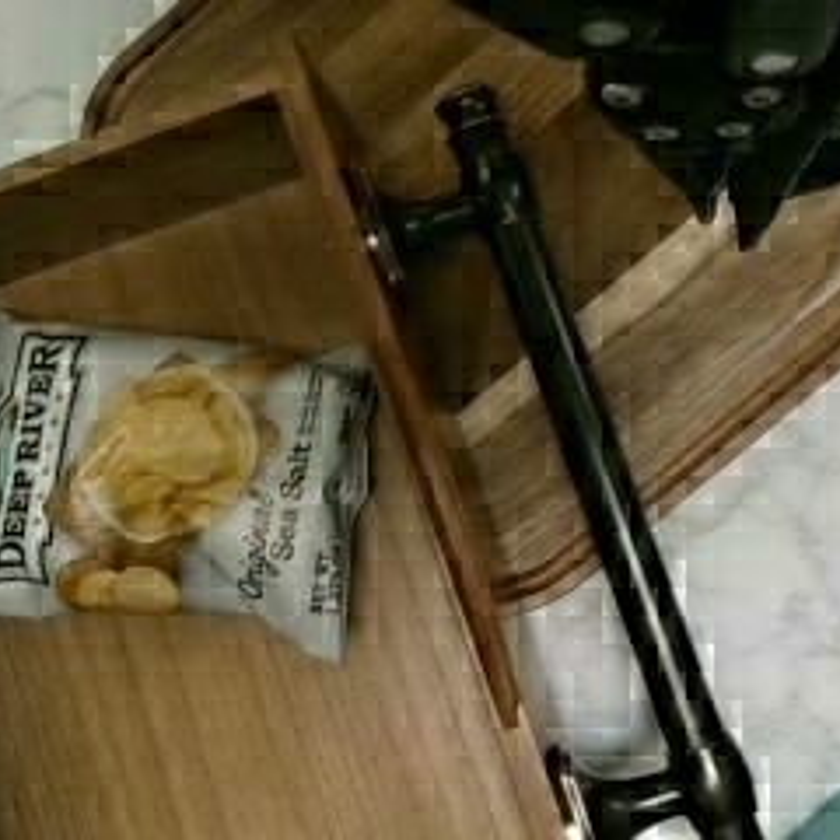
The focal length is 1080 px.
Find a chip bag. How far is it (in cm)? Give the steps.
Location: (152, 481)
Edges: (130, 609), (158, 337)
Size in the image = sqrt((158 - 130)**2 + (609 - 337)**2) = 273 px
Actual size ~ 10.7 cm
Depth = focal length * actual size / size in the image = 1080 * 10.7 / 273 = 42.3 cm
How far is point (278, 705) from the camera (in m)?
0.441
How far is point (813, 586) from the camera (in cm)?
46.2
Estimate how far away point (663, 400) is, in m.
0.458
